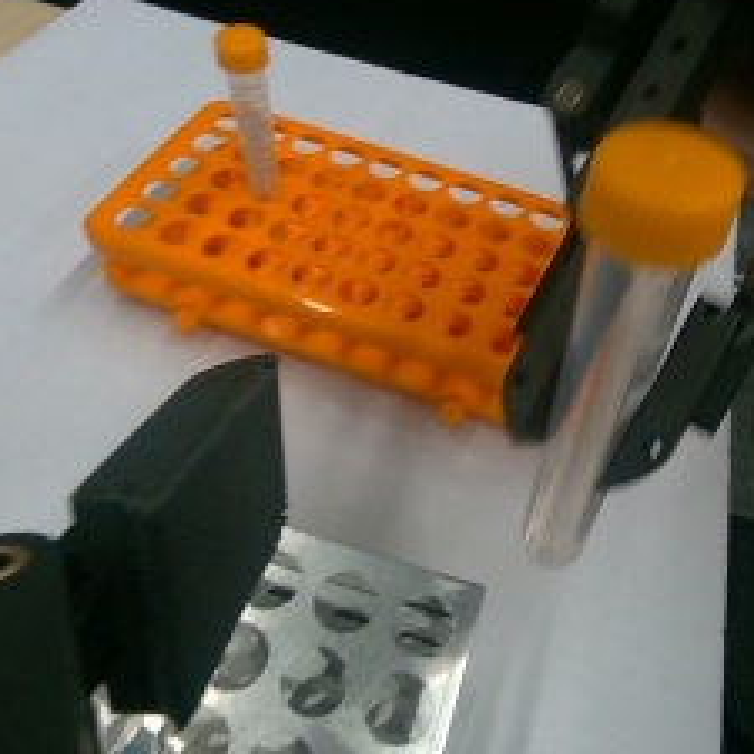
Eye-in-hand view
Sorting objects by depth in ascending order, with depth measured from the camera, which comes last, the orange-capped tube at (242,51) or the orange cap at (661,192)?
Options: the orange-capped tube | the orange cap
the orange-capped tube
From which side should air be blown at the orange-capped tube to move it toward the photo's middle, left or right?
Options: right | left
left
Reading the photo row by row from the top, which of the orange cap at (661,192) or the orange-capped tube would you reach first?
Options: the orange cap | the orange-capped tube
the orange-capped tube
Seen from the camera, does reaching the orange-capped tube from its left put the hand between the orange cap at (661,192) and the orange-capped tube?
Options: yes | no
no
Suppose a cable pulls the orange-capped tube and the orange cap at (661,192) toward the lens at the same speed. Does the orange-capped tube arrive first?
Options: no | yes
no
